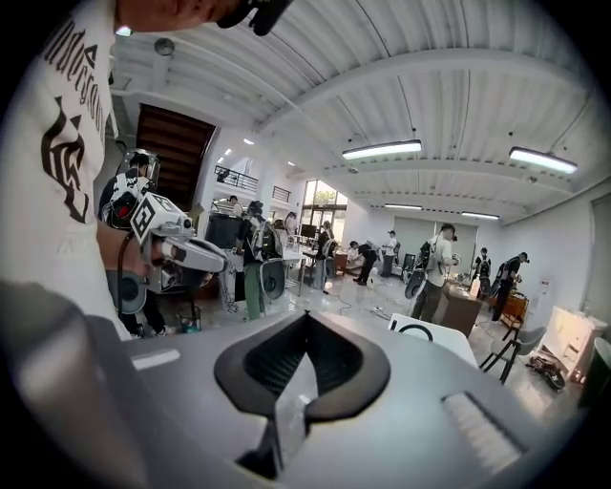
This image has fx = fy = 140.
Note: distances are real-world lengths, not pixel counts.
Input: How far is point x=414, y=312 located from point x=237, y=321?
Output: roughly 2.54 meters
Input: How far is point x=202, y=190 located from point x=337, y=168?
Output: roughly 2.90 meters
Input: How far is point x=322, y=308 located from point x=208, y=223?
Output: roughly 2.44 meters
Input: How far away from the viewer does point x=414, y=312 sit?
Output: About 1.77 meters.
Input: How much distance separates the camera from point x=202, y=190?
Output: Maybe 1.88 meters.
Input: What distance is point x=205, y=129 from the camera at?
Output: Somewhere near 1.82 meters.
